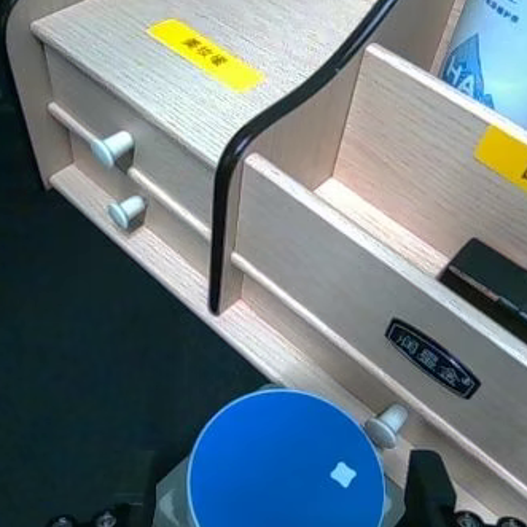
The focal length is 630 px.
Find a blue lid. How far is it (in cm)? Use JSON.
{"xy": [285, 475], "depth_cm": 16.9}
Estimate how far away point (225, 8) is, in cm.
25.2
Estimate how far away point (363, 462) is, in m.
0.171
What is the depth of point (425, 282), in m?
0.167
